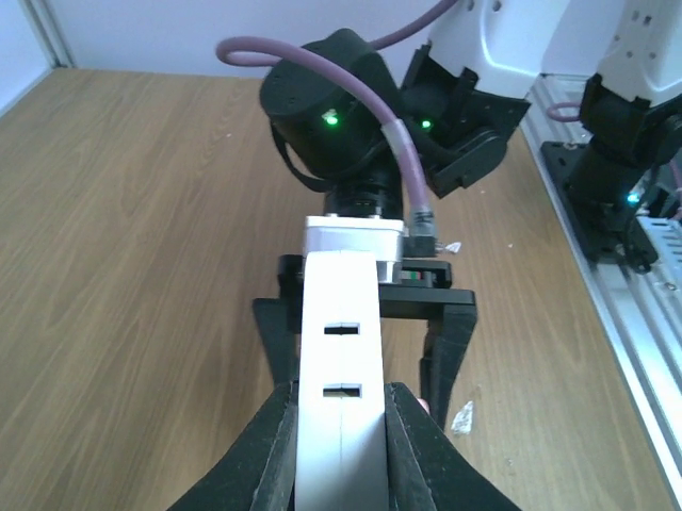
> What is the distance between the camera and point (563, 126)?
[1] 58 cm
[2] 105 cm
1
> What is the distance between the camera and point (168, 148)?
[1] 25 cm
[2] 107 cm
[3] 51 cm
3
> What is the distance between the camera and point (274, 157)?
[1] 21 cm
[2] 33 cm
[3] 14 cm
[4] 51 cm
4
> What is the distance between the camera and point (98, 137)?
[1] 29 cm
[2] 52 cm
2
